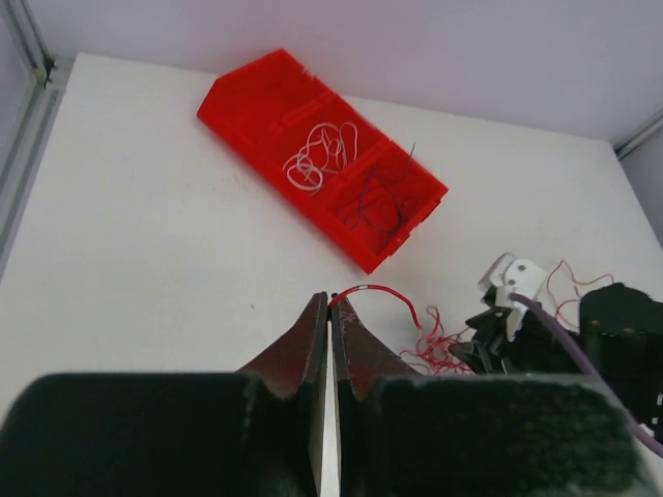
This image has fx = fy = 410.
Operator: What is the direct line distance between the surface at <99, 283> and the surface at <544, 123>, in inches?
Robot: It's about 35.1 inches.
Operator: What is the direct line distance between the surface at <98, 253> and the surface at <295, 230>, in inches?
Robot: It's about 10.3 inches.
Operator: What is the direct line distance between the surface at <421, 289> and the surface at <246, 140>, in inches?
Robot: It's about 13.5 inches.
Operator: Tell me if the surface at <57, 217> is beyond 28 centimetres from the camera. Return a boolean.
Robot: True
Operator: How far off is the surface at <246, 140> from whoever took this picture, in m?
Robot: The surface at <246, 140> sits about 0.600 metres away.
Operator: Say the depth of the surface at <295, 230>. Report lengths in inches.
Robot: The surface at <295, 230> sits about 23.8 inches away.
